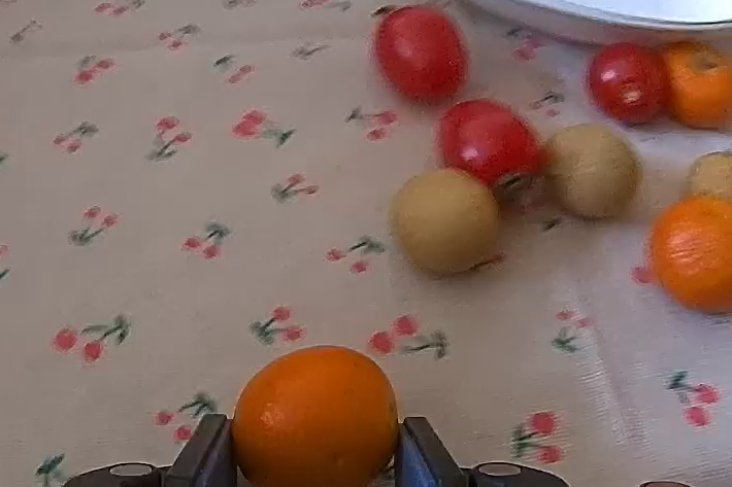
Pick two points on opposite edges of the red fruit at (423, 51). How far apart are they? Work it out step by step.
True size ≈ 2.9 cm
Edges: (382, 73), (459, 34)
Apparent size = √((459 - 382)² + (73 - 34)²) = 86 px
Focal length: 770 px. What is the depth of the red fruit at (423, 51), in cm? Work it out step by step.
Depth = focal length · true size / apparent size = 770 · 2.9 / 86 = 26.0 cm
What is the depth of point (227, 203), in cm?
22.4
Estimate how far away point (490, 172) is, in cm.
21.1
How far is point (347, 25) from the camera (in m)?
0.28
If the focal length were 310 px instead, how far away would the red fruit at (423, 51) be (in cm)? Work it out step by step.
Depth = focal length · true size / apparent size = 310 · 2.9 / 86 = 10.5 cm
